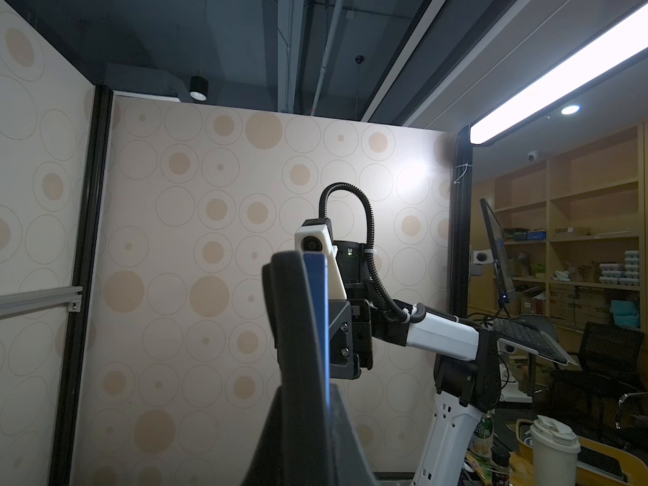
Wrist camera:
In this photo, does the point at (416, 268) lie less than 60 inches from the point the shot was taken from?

Yes.

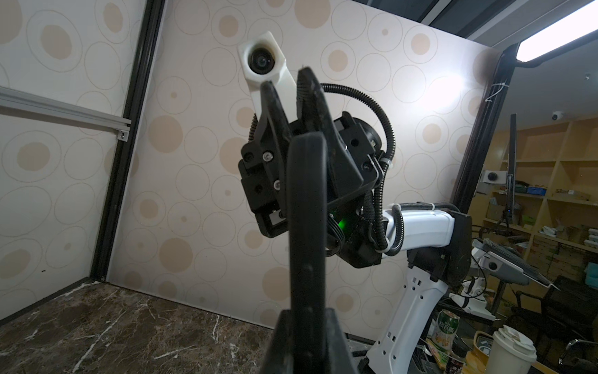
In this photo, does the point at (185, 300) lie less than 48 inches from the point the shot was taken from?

Yes.

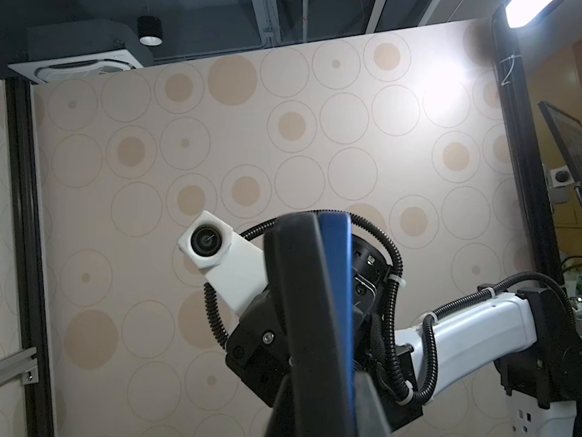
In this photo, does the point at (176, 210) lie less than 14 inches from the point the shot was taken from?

No.

